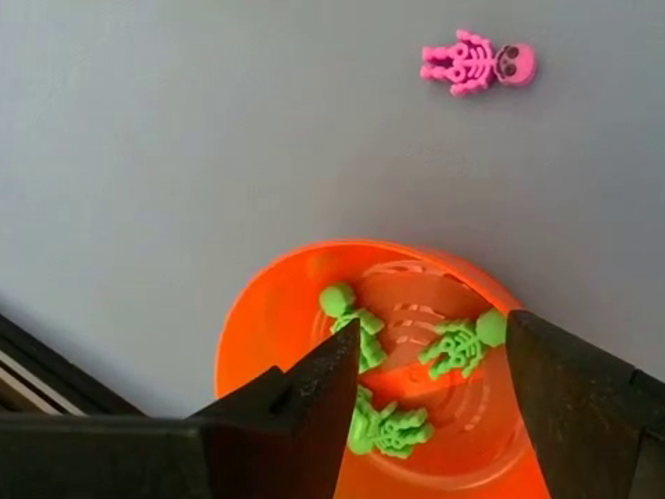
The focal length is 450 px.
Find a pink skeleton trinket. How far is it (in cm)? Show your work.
Location: (464, 63)
Opposite edges: (423, 54), (531, 79)
Apparent size = sqrt((531 - 423)^2 + (79 - 54)^2) = 111 px
True size: about 3.5 cm
Distance = focal length * true size / apparent size = 450 * 3.5 / 111 = 14.2 cm
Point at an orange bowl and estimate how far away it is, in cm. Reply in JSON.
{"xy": [421, 286], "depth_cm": 16.3}
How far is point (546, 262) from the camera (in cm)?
15.0
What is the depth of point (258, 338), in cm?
16.6
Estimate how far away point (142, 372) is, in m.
0.249
